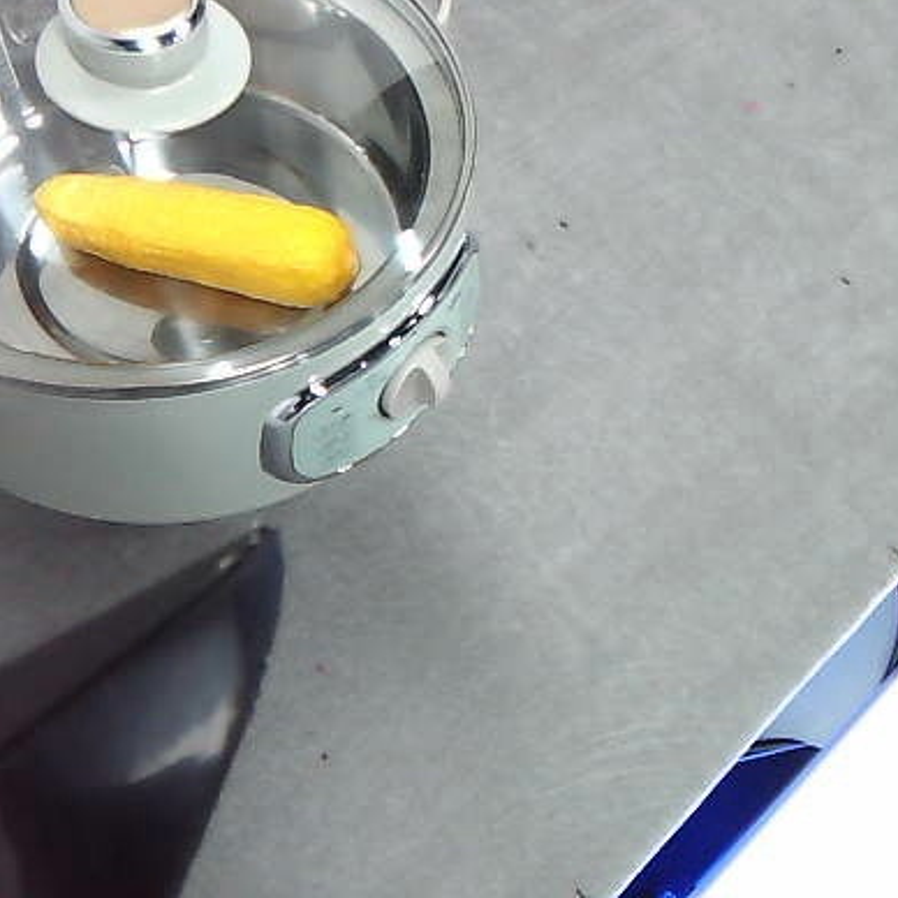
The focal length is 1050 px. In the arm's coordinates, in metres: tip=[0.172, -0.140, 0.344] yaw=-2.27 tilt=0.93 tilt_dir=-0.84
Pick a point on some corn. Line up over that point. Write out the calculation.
Corn: at (200, 234)
Spot straight below the gripper: (452, 863)
Error right in the picture ≈ -0.121 m
Error up in the picture ≈ 0.214 m
Picture right, in the arm's axes = (cos(yaw), sin(yaw)) = (cos(-2.27), sin(-2.27)) = (-0.644, -0.765)
Picture up, in the arm's axes = (-sin(yaw), cos(yaw)) = (0.765, -0.644)
Move = error right × picture right + error up × picture up = -0.121 × (-0.644, -0.765) + 0.214 × (0.765, -0.644) = (0.242, -0.045) m
New position = tip + move = (0.172, -0.140) + (0.242, -0.045) = (0.414, -0.185) m
Distance to move = √(0.242² + (-0.045)²) = 0.246 m
Already lined up (within 0.02 m)? 0.246 ≥ 0.02, so no
